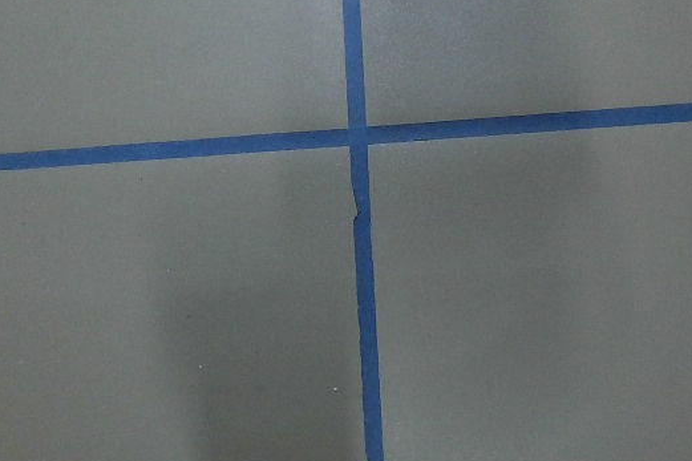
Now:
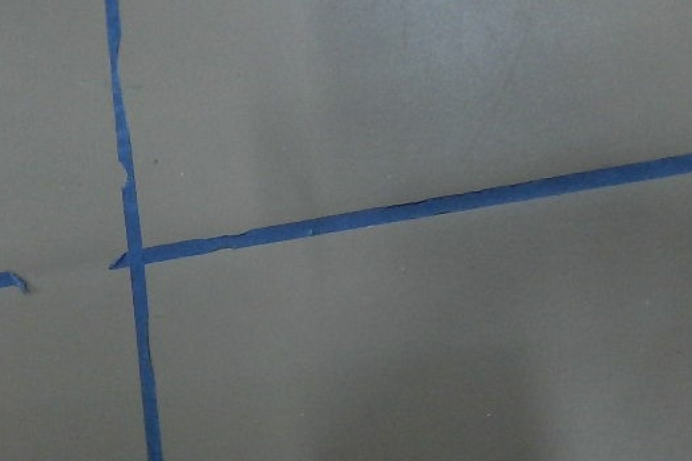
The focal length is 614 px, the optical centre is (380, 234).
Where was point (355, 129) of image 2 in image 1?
out of view
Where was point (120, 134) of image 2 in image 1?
out of view
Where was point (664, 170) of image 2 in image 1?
[204, 150]
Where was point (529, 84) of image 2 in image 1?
[96, 54]
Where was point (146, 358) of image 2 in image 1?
out of view
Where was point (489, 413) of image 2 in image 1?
[26, 362]
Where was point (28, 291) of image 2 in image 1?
out of view
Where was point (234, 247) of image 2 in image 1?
out of view
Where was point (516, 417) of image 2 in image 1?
[49, 367]
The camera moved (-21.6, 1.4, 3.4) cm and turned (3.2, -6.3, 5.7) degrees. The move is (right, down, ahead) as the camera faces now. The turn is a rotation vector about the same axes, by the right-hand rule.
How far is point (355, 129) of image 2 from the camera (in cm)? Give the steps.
Same point in image 1: out of view, so can't triangulate
Estimated depth ≈ 36.0 cm
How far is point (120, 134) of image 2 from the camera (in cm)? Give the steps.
Same point in image 1: out of view, so can't triangulate
Estimated depth ≈ 39.0 cm
